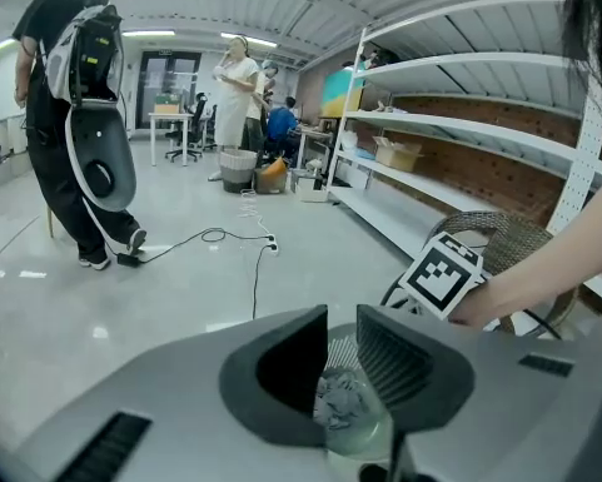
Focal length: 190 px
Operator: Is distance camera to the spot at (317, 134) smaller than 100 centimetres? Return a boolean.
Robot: false
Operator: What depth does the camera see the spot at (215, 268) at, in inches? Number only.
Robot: 41.4
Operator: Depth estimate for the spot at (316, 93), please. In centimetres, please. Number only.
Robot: 364.1
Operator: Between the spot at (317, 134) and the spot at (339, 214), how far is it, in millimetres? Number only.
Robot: 1611
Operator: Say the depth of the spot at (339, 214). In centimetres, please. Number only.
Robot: 191.3
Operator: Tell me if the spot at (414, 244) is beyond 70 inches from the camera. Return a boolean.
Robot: false
